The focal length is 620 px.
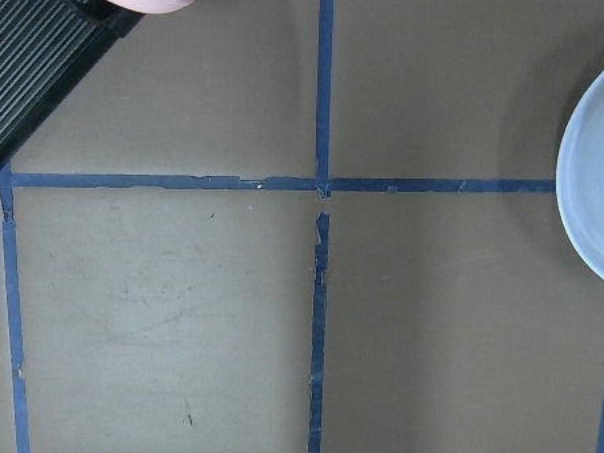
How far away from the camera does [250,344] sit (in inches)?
19.25

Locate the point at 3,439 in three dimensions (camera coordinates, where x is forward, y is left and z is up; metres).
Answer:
(0.489, 0.246, -0.175)

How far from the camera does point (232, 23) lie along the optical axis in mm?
450

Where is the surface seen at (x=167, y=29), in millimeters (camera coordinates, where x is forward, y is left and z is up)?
(448, 97, 141)

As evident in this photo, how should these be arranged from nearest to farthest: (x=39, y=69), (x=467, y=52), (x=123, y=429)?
(x=39, y=69)
(x=467, y=52)
(x=123, y=429)

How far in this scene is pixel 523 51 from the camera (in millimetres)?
466

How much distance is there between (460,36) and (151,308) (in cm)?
30.8

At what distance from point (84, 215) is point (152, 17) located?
0.503ft

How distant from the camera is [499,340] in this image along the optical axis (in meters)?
0.500

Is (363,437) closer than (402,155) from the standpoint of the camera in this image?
No

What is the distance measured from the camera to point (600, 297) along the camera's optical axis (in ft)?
1.638

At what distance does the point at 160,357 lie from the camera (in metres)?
0.486

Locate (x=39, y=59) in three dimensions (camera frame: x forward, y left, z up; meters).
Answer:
(0.431, 0.185, 0.118)

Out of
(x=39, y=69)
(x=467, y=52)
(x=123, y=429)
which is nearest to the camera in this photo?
(x=39, y=69)

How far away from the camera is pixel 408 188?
1.563 feet

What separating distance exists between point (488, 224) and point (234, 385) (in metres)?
0.237

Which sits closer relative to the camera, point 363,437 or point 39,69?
point 39,69

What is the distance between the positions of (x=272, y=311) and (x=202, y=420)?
11.0cm

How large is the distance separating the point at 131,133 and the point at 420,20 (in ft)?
0.740

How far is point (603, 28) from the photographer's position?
1.533 ft

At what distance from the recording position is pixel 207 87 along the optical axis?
1.495ft

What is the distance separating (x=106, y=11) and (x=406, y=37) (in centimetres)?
21.0
